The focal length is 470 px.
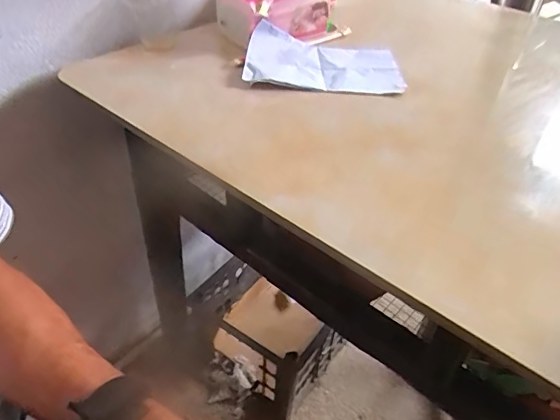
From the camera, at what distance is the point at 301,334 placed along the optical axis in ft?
3.622

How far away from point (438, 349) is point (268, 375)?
50.6cm

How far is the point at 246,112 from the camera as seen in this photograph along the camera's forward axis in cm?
53.9

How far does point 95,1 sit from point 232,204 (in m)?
0.330

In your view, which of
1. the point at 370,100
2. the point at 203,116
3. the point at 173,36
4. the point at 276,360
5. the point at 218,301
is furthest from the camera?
the point at 218,301

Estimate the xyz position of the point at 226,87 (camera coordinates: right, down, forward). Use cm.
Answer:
(-6.7, -15.4, 58.4)

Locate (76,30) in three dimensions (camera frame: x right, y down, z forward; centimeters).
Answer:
(-27.4, -24.3, 62.7)

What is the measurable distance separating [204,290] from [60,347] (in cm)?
59.7

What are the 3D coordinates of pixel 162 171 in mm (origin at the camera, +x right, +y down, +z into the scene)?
(-175, -57, 693)

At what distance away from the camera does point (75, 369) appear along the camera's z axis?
0.343 m

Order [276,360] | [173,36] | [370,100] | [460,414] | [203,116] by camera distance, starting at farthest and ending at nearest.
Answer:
[276,360] → [173,36] → [370,100] → [203,116] → [460,414]

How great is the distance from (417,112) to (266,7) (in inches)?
10.26

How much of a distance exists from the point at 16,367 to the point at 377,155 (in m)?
0.390

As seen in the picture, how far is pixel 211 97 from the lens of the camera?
56.4 cm

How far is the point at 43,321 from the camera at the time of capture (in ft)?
1.190

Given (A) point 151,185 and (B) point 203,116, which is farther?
(A) point 151,185

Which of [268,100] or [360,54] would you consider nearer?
[268,100]

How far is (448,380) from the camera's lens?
0.473 metres

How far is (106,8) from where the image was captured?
2.107ft

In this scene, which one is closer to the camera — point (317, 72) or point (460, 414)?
point (460, 414)

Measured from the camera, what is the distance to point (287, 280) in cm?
57.4

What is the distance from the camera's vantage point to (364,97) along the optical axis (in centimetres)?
58.4
